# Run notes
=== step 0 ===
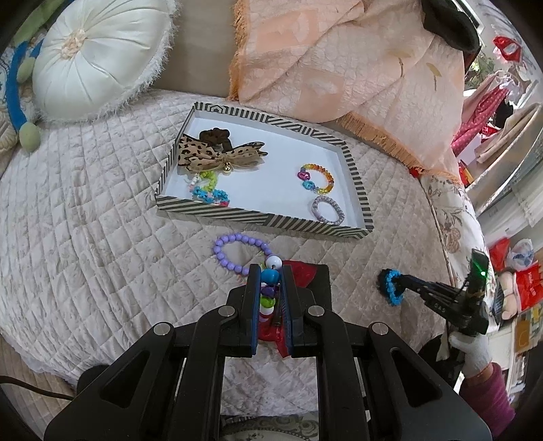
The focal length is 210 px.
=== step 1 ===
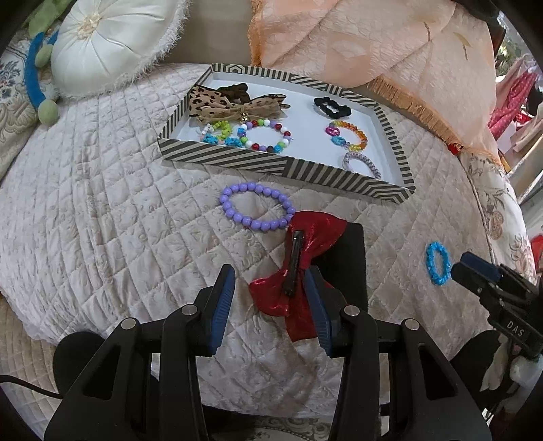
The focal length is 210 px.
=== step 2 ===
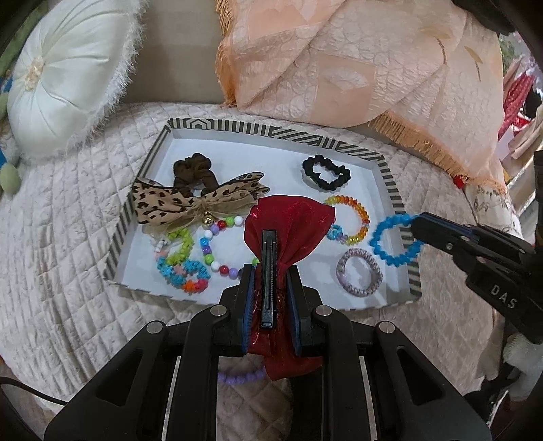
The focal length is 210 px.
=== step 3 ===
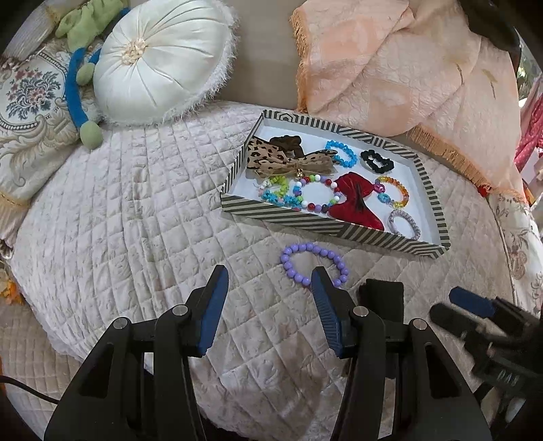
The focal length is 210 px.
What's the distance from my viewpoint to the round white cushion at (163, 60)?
Approximately 28.5 cm.

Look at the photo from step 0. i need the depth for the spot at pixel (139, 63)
Approximately 25.5 cm.

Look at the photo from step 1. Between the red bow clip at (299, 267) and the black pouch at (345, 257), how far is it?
Approximately 4.4 cm.

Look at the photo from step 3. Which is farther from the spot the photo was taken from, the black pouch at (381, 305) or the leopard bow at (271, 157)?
The leopard bow.

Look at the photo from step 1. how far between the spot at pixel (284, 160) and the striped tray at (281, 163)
Approximately 0.5 cm.

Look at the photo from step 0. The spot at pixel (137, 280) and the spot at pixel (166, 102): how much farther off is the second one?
Approximately 17.0 cm.

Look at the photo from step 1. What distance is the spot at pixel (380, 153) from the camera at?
Approximately 30.4 cm.

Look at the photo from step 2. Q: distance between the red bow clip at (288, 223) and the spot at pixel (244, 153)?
Approximately 19.1 cm.

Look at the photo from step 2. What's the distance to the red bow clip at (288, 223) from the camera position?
Approximately 11.9 cm.

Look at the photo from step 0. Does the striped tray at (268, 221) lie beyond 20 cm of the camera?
Yes.

